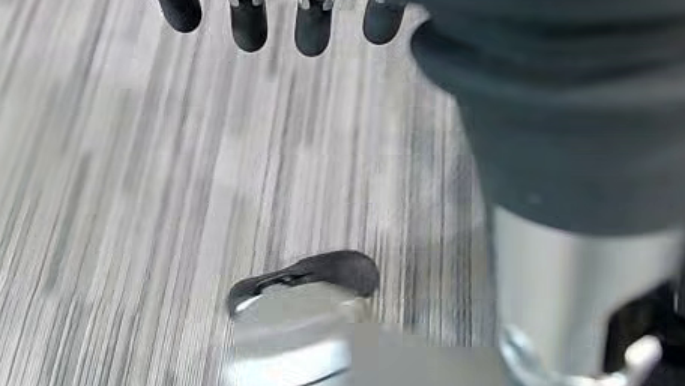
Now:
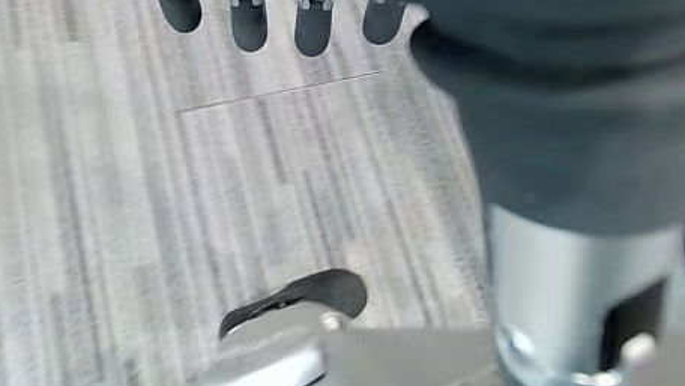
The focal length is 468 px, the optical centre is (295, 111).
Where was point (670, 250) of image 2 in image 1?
on the gripper
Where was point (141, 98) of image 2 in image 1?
out of view
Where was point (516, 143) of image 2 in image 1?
on the gripper
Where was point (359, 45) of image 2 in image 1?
hidden
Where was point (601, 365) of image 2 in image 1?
on the gripper
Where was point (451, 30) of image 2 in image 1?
on the gripper
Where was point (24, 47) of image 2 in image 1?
out of view
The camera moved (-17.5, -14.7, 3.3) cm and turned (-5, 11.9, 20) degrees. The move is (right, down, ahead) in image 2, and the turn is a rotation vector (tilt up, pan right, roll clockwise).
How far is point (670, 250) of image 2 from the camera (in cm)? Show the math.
Same point in image 1: it moves with the camera, so can't triangulate
Depth by eye ≈ 6.6 cm
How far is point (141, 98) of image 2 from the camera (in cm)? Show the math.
Same point in image 1: out of view, so can't triangulate
Depth by eye ≈ 58.8 cm
